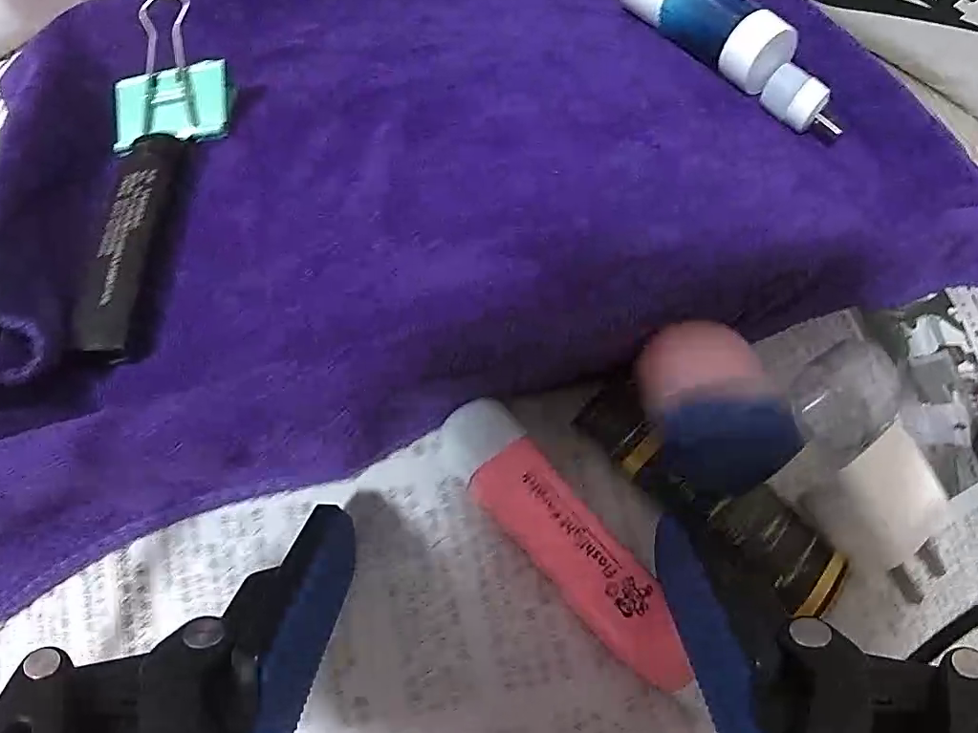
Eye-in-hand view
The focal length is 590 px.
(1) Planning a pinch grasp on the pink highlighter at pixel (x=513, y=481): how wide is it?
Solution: Roughly 1.5 cm.
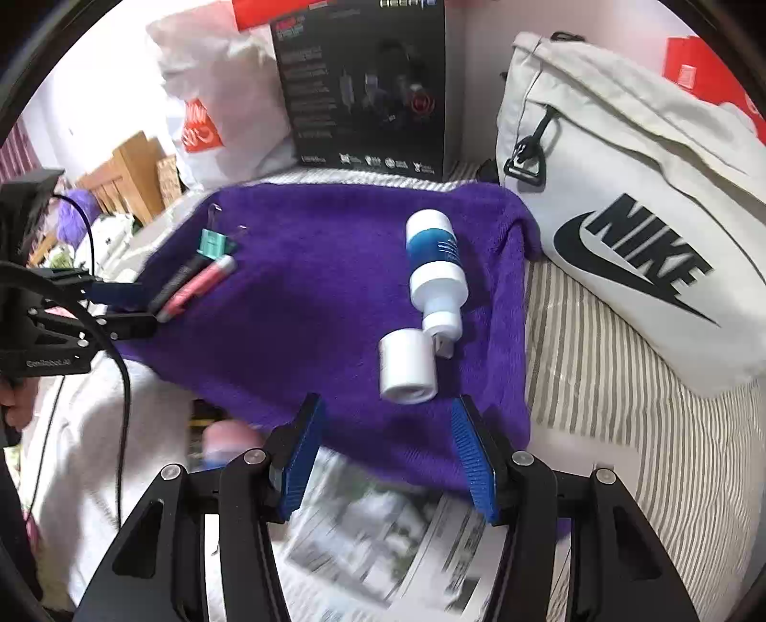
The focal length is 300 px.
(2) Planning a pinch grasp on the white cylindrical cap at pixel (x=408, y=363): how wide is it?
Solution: Roughly 2.8 cm.
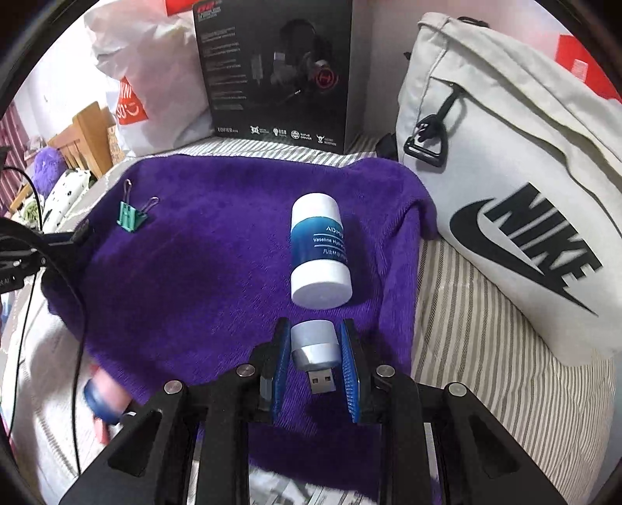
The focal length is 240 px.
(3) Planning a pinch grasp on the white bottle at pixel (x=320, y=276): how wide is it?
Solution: Roughly 3.3 cm.
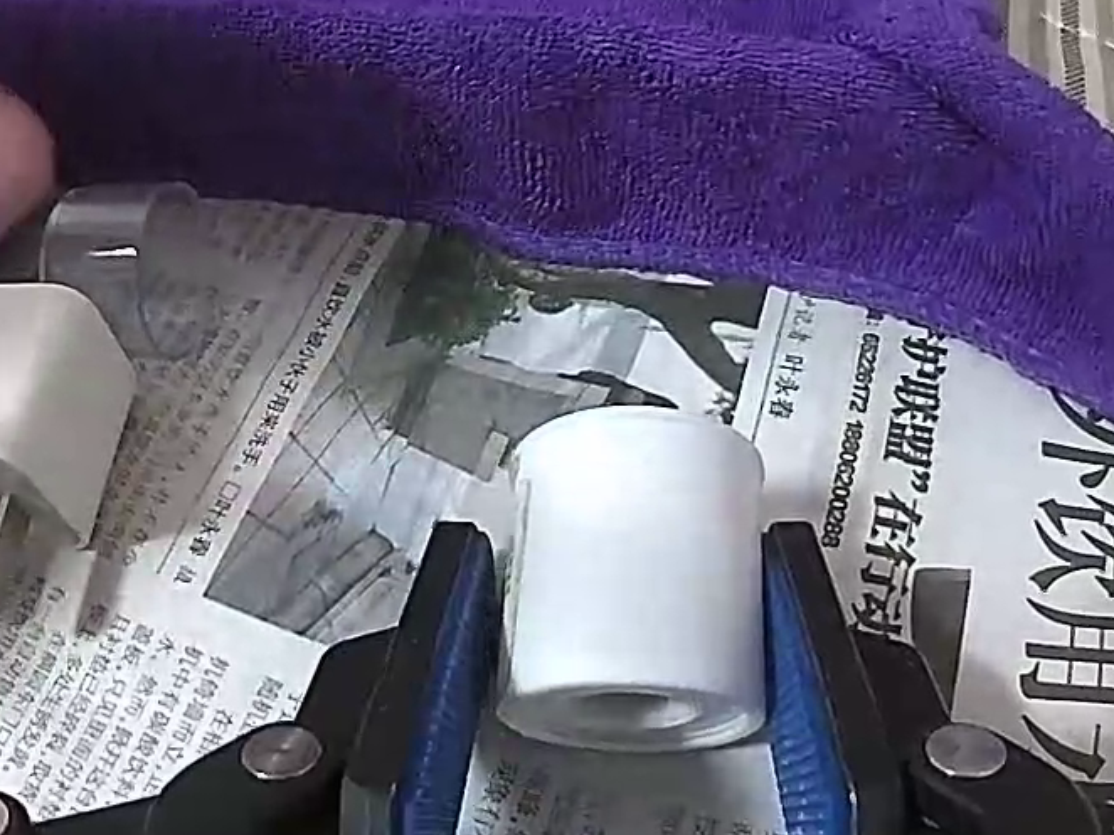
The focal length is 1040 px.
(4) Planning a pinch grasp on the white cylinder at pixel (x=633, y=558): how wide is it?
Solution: Roughly 2.6 cm.
